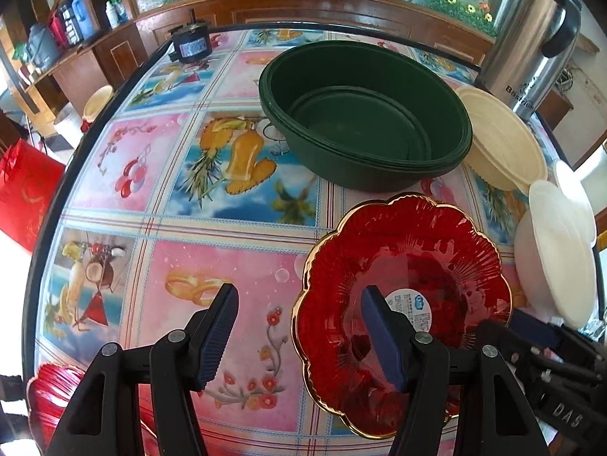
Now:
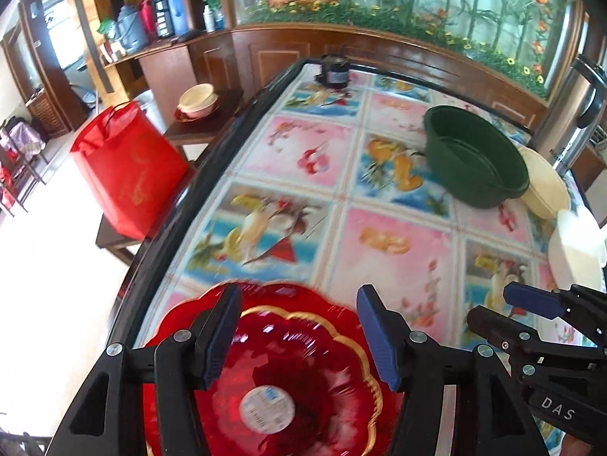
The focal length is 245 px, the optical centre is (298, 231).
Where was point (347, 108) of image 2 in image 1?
[195, 84]
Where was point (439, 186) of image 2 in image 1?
[303, 170]
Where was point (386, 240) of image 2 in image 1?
[198, 284]
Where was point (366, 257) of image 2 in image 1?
[172, 313]
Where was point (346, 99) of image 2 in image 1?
[200, 71]
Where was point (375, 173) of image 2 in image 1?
[199, 175]
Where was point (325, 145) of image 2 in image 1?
[148, 149]
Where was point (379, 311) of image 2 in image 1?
on the gripper
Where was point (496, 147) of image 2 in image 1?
[413, 89]
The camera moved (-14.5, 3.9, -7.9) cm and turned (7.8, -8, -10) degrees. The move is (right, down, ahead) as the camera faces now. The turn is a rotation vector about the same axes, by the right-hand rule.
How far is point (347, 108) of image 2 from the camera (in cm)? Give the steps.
In image 1: (195, 84)
Lens distortion: too large to triangulate
Depth by eye ≈ 37.0 cm
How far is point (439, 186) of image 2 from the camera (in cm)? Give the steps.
In image 1: (303, 170)
Lens distortion: too large to triangulate
Depth by eye ≈ 27.9 cm
